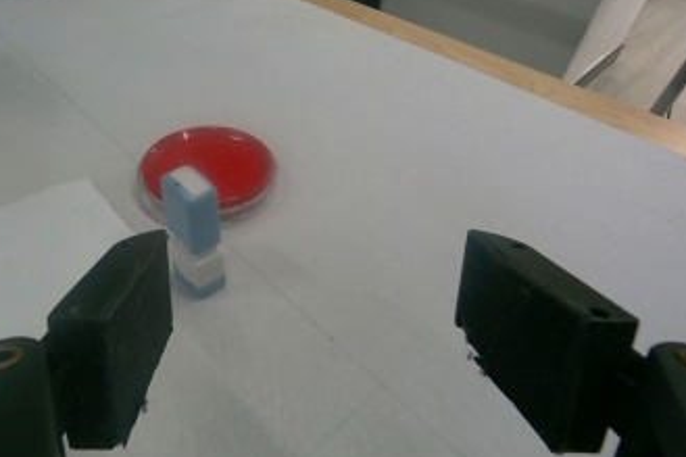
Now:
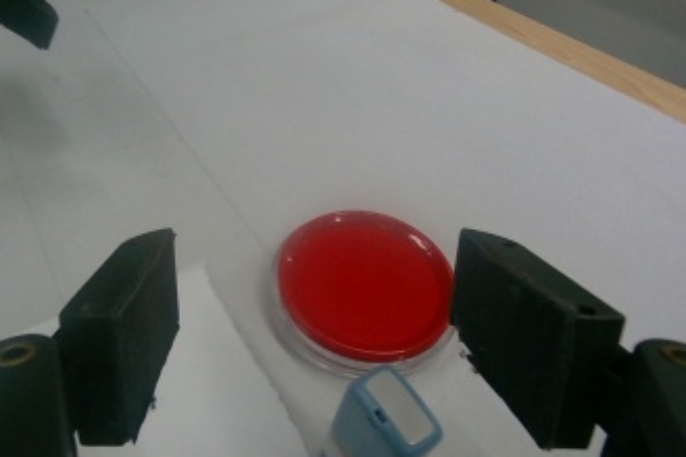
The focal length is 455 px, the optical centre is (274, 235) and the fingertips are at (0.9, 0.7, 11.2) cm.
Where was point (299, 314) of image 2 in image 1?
[156, 187]
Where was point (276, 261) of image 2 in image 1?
[141, 163]
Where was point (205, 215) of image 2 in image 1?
[91, 148]
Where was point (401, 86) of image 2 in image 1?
[256, 55]
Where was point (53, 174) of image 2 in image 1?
out of view
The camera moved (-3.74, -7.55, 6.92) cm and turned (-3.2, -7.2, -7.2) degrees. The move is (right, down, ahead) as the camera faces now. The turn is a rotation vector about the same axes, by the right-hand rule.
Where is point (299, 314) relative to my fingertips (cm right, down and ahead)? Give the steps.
Match in image 1: (156, 187)
Lens distortion: small
Corrected for the turn = (156, 187) rotated by (3.2, 7.2, 7.2) degrees = (223, 152)
Parallax in y = 152 − 314 = -162 px
Pixels from centre = 152 − 235 = -83 px
Depth = (focal length × move down − pixels from centre × move ahead) / parallax = (455 × (-7.55) − (-83) × 6.92) / (-162) = (-3435.25 − (-574.36)) / (-162) = -2860.89 / (-162) = 17.7 cm
Right of the camera = (x − centre x) × depth / focal length = (299 − 274) × 17.7 / 455 = 1.0 cm
Down from the camera = (y − centre y) × depth / focal length = (314 − 235) × 17.7 / 455 = 3.1 cm
From the fingertips = (right, down, depth) − fingertips = (1.0, 3.1, 17.7) − (0.9, 0.7, 11.2) = (0.1, 2.4, 6.5) cm
Would the fingertips close on that exact spot? no
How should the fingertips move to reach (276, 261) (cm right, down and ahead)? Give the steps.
Match in image 1: (141, 163)
Lens distortion: small
Corrected for the turn = (141, 163) rotated by (3.2, 7.2, 7.2) degrees = (211, 127)
Parallax in y = 127 − 261 = -134 px
Pixels from centre = 127 − 235 = -108 px
Depth = (focal length × move down − pixels from centre × move ahead) / parallax = (455 × (-7.55) − (-108) × 6.92) / (-134) = (-3435.25 − (-747.36)) / (-134) = -2687.89 / (-134) = 20.1 cm
Right of the camera = (x − centre x) × depth / focal length = (276 − 274) × 20.1 / 455 = 0.1 cm
Down from the camera = (y − centre y) × depth / focal length = (261 − 235) × 20.1 / 455 = 1.1 cm
From the fingertips = (right, down, depth) − fingertips = (0.1, 1.1, 20.1) − (0.9, 0.7, 11.2) = (-0.8, 0.4, 8.9) cm
Would the fingertips close on that exact spot? no
